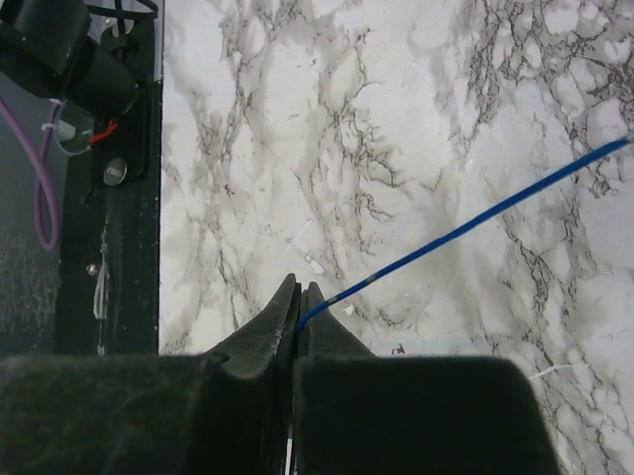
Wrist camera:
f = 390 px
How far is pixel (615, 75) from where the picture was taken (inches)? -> The depth is 10in.
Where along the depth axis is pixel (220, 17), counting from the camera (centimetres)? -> It's about 40cm away.
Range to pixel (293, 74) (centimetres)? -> I'd estimate 35cm.
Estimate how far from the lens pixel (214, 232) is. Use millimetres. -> I'd estimate 347mm.
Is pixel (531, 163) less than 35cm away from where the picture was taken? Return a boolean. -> true
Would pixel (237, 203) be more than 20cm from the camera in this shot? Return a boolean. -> true
